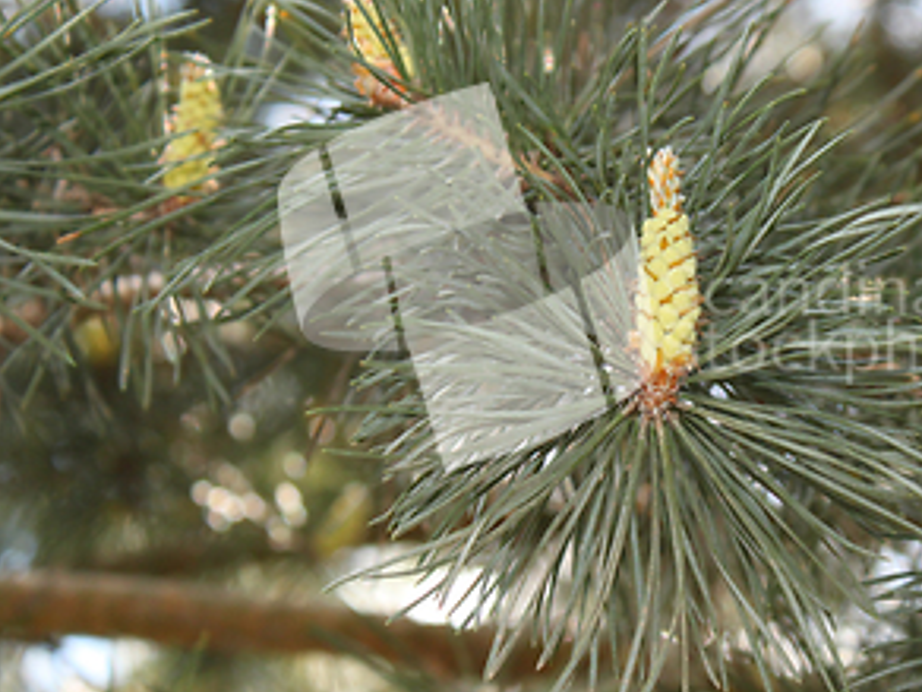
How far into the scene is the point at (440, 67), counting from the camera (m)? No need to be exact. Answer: 0.25
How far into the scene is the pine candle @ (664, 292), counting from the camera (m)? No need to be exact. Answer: 0.23
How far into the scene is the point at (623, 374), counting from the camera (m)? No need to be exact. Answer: 0.24
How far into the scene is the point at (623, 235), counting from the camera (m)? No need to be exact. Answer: 0.24
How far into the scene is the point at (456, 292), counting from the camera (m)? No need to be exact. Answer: 0.25
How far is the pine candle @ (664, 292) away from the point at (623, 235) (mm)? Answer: 18
